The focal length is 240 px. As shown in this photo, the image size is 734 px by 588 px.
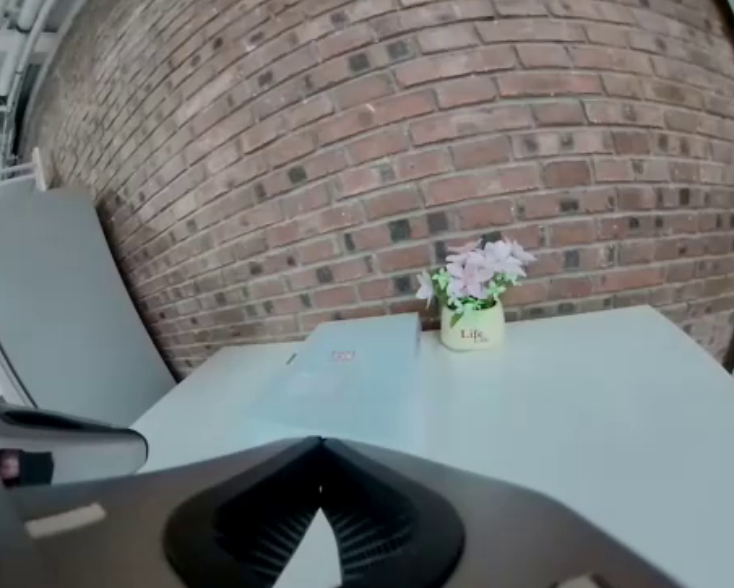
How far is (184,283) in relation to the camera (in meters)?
0.67

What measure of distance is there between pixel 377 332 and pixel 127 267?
100.6cm

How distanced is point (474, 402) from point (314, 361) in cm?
27.3

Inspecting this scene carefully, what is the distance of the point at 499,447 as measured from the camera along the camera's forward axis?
257mm

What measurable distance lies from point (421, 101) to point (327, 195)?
0.26 m

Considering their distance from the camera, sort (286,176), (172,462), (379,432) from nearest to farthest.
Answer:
(379,432) < (172,462) < (286,176)

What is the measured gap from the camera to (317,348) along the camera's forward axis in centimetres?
46.7

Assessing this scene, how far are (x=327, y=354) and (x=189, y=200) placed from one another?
0.58 metres

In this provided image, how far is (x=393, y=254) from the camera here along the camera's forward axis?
529mm

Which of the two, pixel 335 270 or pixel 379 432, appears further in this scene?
pixel 335 270

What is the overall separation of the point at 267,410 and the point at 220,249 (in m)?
0.49

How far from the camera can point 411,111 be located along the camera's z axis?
1.385ft

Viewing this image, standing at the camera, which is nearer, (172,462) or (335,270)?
(172,462)

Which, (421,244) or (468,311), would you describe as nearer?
(468,311)

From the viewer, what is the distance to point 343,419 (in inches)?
10.91

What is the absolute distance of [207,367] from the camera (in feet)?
2.02

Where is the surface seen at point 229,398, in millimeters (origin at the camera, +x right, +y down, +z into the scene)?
(-298, 230, 453)

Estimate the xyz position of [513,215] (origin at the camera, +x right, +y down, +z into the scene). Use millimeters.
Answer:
(291, -157, 458)

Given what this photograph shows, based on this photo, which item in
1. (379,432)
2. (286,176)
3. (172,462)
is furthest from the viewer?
(286,176)

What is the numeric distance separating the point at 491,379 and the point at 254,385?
1.562ft

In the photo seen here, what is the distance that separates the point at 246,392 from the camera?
0.47m

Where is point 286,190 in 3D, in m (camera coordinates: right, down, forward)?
(-0.173, -0.236, 0.515)

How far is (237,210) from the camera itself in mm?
549
